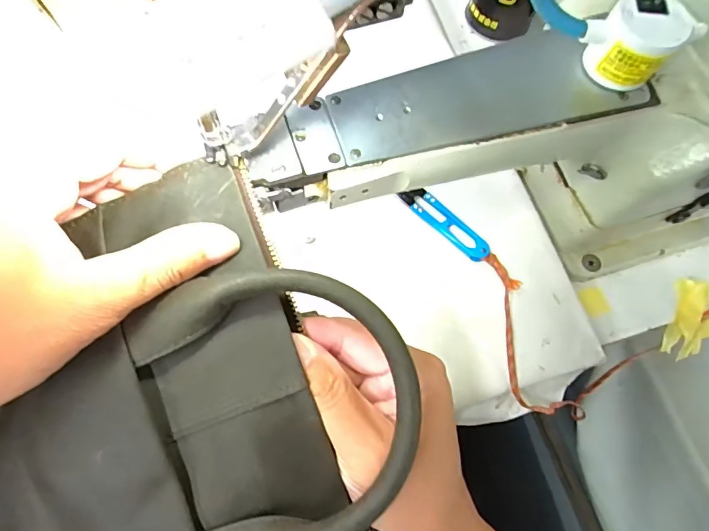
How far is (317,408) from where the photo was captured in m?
0.193

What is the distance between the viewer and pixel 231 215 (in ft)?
0.661

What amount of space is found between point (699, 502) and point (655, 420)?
96 millimetres

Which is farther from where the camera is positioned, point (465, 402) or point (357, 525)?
point (465, 402)

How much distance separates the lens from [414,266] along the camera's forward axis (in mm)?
345

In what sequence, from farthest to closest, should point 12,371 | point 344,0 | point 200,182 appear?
point 200,182 → point 12,371 → point 344,0

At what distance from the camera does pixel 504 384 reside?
0.322 meters

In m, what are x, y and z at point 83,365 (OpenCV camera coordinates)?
(-0.113, 0.041, 0.178)

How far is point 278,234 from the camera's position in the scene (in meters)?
0.349

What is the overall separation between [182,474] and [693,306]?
1.291 ft

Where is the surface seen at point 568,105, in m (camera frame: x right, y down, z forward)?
(0.113, -0.085, 0.242)

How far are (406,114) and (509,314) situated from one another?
0.174 metres

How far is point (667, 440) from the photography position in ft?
1.826

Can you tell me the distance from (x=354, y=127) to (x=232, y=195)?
2.83 inches

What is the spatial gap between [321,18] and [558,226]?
0.994 feet

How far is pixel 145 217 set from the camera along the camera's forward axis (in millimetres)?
201

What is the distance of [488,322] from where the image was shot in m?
0.328

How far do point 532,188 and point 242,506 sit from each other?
319mm

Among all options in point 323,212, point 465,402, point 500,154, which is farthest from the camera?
point 323,212

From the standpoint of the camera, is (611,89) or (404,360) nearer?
(404,360)

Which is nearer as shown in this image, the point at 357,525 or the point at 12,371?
the point at 12,371

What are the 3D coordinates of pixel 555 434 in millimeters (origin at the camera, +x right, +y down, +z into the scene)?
(412, 348, 930)

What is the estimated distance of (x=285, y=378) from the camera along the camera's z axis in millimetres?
191
